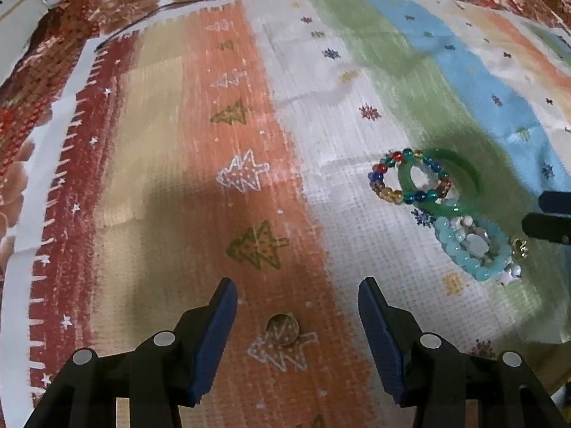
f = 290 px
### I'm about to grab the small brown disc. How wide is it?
About 2.1 cm

